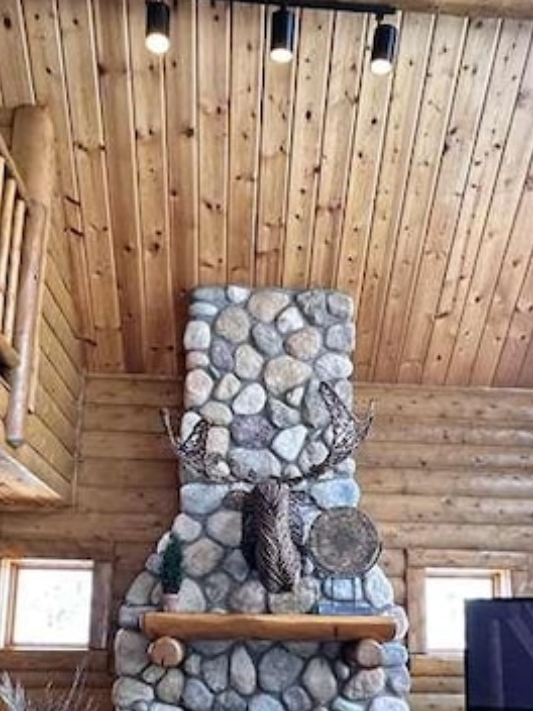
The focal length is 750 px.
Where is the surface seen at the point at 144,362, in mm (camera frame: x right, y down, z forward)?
(-800, 93, 5044)

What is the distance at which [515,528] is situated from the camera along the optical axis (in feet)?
15.7

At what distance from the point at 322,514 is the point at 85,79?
2.50 metres

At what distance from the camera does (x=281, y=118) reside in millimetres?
4179

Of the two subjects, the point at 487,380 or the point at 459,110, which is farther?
the point at 487,380

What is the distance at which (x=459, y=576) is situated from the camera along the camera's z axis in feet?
15.6

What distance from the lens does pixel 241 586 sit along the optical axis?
399 cm

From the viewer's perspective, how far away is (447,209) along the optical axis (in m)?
4.45

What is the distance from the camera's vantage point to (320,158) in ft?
14.1

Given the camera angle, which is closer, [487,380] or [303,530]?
[303,530]

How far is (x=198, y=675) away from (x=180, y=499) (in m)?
1.05

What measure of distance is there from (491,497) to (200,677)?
226cm

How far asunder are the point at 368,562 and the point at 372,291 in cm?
171

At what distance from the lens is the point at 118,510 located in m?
4.74

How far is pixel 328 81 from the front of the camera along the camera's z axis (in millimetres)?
4075

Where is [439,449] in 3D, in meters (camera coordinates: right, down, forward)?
(1.15, 0.66, 4.98)

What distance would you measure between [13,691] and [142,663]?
910mm

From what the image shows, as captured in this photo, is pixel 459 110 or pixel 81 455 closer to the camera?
pixel 459 110

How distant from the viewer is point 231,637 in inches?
148

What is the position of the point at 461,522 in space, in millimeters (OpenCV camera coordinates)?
(1274, 1109, 4781)

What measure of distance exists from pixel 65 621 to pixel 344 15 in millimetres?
3657
